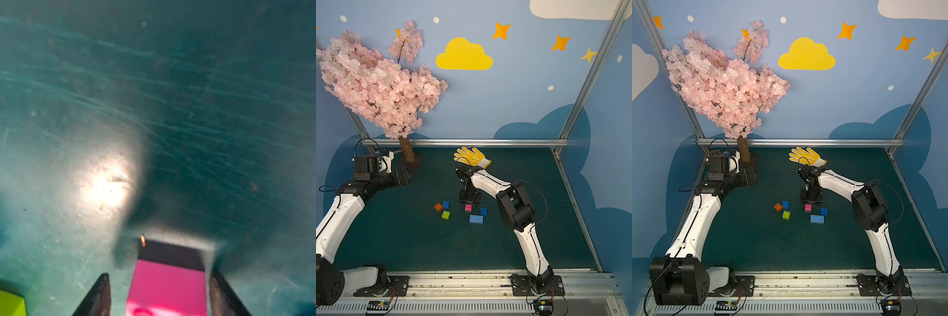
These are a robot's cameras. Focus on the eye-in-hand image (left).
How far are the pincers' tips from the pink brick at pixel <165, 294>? 16 mm
